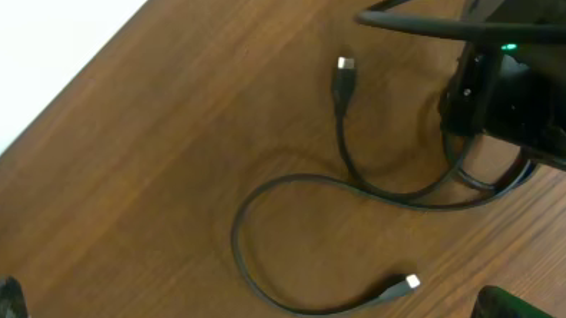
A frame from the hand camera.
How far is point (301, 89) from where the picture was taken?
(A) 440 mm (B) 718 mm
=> A
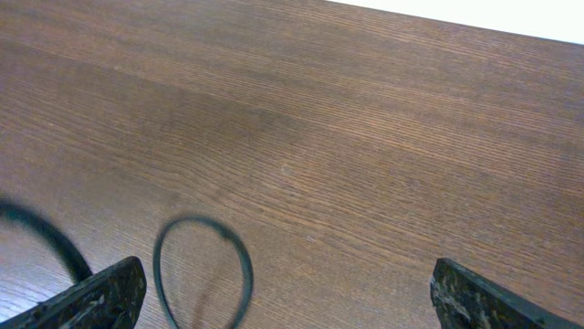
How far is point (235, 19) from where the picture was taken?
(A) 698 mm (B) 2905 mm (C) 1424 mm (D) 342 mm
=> D
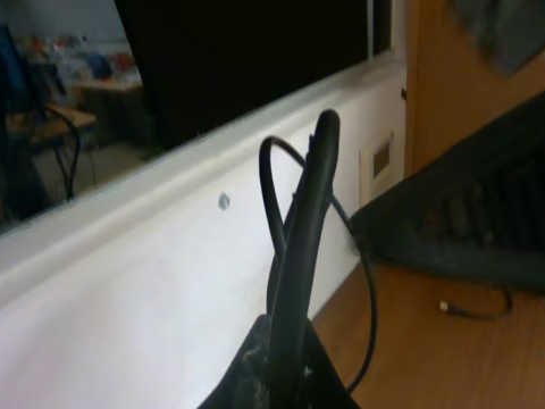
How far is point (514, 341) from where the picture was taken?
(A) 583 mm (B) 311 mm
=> A
